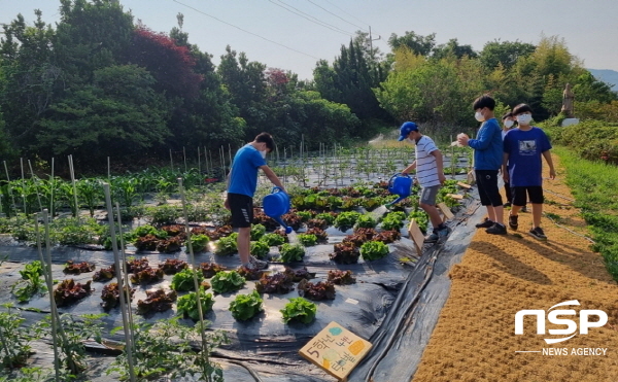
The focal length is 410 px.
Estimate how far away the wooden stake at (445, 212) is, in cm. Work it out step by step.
Edges: (441, 202), (450, 220)
Physical span ≈ 29.4 cm
Span in the image = sqrt((450 - 441)^2 + (220 - 202)^2) = 20 px
Depth = focal length * physical span / span in the image = 410 * 29.4 / 20 = 602.7 cm
